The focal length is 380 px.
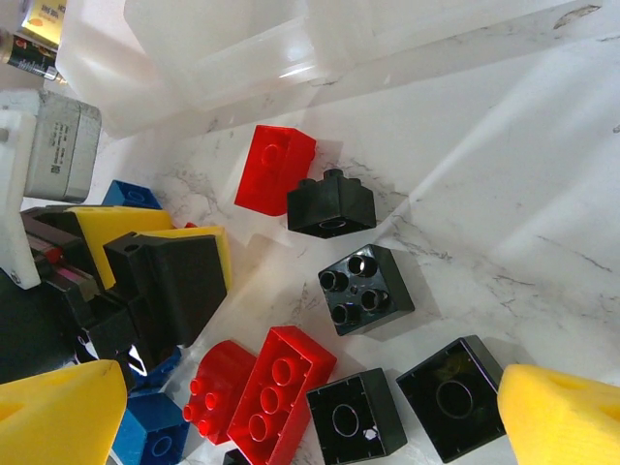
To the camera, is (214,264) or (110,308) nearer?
(110,308)

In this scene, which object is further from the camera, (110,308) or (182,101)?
(182,101)

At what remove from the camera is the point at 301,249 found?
21.5 centimetres

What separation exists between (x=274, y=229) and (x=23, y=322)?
128mm

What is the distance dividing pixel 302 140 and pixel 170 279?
0.098 metres

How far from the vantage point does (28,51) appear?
463 millimetres

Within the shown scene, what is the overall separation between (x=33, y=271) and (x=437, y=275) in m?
0.168

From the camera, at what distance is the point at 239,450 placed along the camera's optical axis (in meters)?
0.205

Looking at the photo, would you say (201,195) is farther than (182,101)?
Yes

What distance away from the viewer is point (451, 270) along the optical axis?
16.2cm

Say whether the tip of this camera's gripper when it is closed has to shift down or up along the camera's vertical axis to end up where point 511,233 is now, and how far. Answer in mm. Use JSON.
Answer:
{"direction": "up", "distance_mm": 37}

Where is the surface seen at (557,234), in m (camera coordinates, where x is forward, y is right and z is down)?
(0.140, 0.092, 0.000)

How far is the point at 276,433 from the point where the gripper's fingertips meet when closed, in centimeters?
11.1

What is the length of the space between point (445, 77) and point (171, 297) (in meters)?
0.164

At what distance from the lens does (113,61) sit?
0.315 m

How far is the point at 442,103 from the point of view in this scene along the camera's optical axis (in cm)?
17.6

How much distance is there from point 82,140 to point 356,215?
0.395 ft

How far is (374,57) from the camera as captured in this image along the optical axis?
0.560ft

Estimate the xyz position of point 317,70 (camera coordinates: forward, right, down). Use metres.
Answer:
(0.188, 0.004, -0.082)

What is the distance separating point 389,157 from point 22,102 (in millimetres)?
156

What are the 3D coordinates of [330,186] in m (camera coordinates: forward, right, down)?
(0.169, 0.009, -0.022)

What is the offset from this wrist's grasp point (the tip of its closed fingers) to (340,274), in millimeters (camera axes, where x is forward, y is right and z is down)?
(78, 13, -19)

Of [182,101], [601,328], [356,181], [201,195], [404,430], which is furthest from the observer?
[201,195]

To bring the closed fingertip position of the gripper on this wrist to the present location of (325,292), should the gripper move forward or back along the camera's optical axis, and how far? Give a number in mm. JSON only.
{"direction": "forward", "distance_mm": 85}

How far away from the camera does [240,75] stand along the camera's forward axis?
8.42 inches

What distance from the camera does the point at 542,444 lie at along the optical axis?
0.257 ft

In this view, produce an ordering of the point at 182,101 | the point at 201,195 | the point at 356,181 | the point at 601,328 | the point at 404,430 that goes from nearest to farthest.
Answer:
the point at 601,328
the point at 404,430
the point at 356,181
the point at 182,101
the point at 201,195
